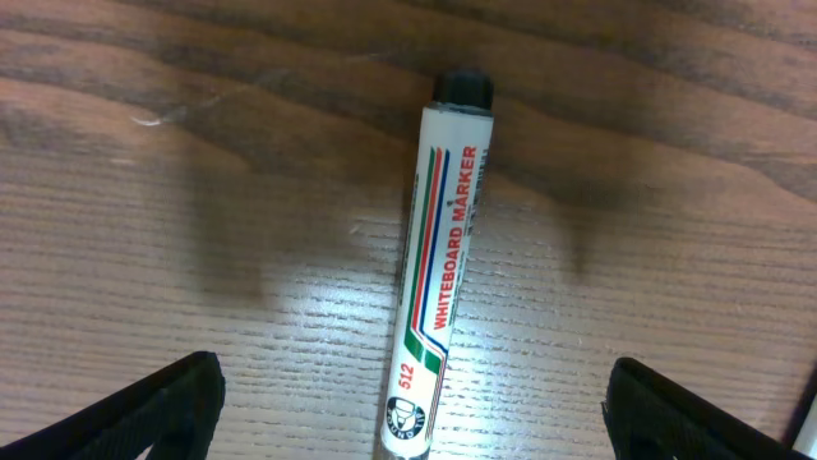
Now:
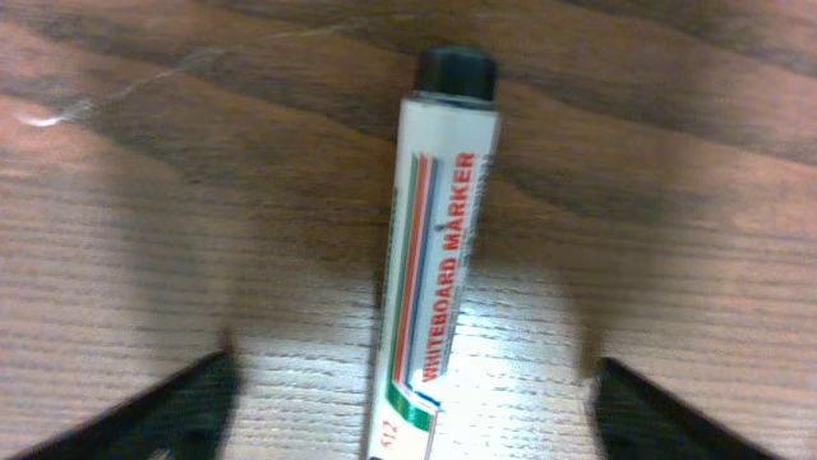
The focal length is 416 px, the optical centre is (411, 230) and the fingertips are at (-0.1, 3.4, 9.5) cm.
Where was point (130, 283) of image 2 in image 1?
[201, 252]
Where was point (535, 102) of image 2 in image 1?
[523, 113]
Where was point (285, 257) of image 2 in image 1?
[326, 232]
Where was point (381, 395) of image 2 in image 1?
[400, 341]
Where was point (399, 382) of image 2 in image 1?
[415, 328]
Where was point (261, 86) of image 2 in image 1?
[315, 98]
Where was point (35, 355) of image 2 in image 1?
[121, 310]
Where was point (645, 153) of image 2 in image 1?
[610, 154]
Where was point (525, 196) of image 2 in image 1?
[515, 186]
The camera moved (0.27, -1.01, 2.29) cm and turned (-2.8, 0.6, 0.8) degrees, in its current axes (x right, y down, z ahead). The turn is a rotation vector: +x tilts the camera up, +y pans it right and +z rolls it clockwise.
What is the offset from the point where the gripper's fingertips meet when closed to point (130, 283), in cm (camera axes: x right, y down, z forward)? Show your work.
Match in image 1: (201, 252)
Lens distortion: small
Without the rotation = (201, 252) rotated by (2.8, -0.6, -0.8) degrees = (196, 235)
Shift in x = 196 - 130 = 66 px
Pixels from centre = 196 - 411 = -215 px
Depth = (focal length * move right - pixels from centre * move ahead) / shift = (416 * 0.27 - (-215) * 2.29) / 66 = (112.32 - (-492.35)) / 66 = 604.67 / 66 = 9.2 cm
Right of the camera = (x - centre x) * depth / focal length = (130 - 411) * 9.2 / 416 = -6.2 cm
Down from the camera = (y - centre y) * depth / focal length = (283 - 230) * 9.2 / 416 = 1.2 cm
From the fingertips = (right, down, depth) - fingertips = (-6.2, 1.2, 9.2) - (-0.1, 3.4, 9.5) = (-6.1, -2.2, -0.3) cm
If I closed now, would that point be between the fingertips? no
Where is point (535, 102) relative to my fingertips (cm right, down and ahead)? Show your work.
Match in image 1: (523, 113)
Lens distortion: small
Without the rotation = (523, 113) rotated by (2.8, -0.6, -0.8) degrees = (518, 90)
Shift in x = 518 - 535 = -17 px
Pixels from centre = 518 - 411 = 107 px
Depth = (focal length * move right - pixels from centre * move ahead) / shift = (416 * 0.27 - 107 * 2.29) / (-17) = (112.32 - 245.03) / (-17) = -132.71 / (-17) = 7.8 cm
Right of the camera = (x - centre x) * depth / focal length = (535 - 411) * 7.8 / 416 = 2.3 cm
Down from the camera = (y - centre y) * depth / focal length = (102 - 230) * 7.8 / 416 = -2.4 cm
From the fingertips = (right, down, depth) - fingertips = (2.3, -2.4, 7.8) - (-0.1, 3.4, 9.5) = (2.4, -5.8, -1.7) cm
If I closed now, would that point be between the fingertips? no
